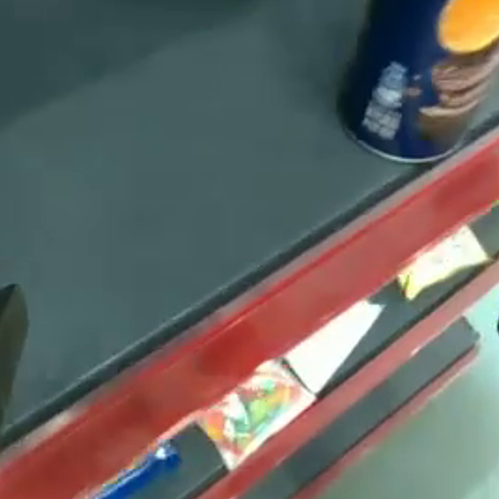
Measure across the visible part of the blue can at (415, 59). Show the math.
Physical span ≈ 6.1 cm
Opposite edges: (360, 41), (490, 83)
Apparent span = √((490 - 360)² + (83 - 41)²) = 137 px
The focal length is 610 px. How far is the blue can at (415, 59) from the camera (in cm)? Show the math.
Distance = focal length · physical span / apparent span = 610 · 6.1 / 137 = 27.2 cm
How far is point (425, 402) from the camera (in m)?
1.19
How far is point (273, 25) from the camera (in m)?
0.34
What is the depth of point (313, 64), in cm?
33.2
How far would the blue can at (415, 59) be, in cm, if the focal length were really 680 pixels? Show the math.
Distance = focal length · physical span / apparent span = 680 · 6.1 / 137 = 30.3 cm
